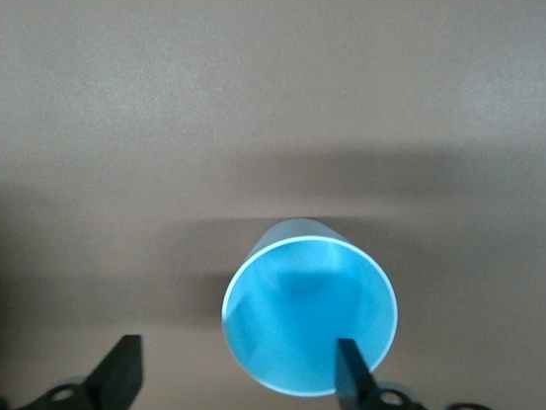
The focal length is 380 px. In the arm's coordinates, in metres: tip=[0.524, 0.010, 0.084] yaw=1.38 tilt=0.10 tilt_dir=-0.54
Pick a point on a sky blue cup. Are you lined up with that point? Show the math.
Sky blue cup: at (310, 313)
Spot straight below the gripper: (243, 338)
Error right in the picture ~ 0.037 m
Error up in the picture ~ -0.010 m (measured in the arm's xy plane; from this camera angle, the point appears above the landing spot)
Picture right, in the arm's axes = (cos(yaw), sin(yaw)) = (cos(1.38), sin(1.38)) = (0.190, 0.982)
Picture up, in the arm's axes = (-sin(yaw), cos(yaw)) = (-0.982, 0.190)
Move = error right * picture right + error up * picture up = 0.037 * (0.190, 0.982) + (-0.010) * (-0.982, 0.190) = (0.017, 0.034) m
Goal = tip + move = (0.524, 0.010) + (0.017, 0.034) = (0.541, 0.044) m
Distance to move = sqrt(0.017**2 + 0.034**2) = 0.038 m
Lined up (within 0.02 m)? 0.038 >= 0.02, so no
